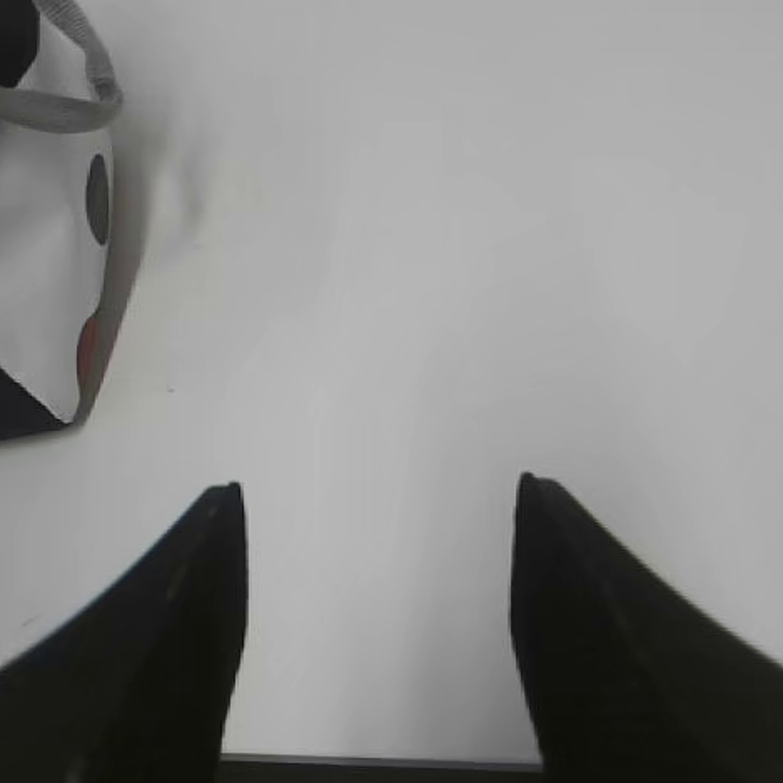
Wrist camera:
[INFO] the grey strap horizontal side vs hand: left
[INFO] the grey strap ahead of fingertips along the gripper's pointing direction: 25.5 cm
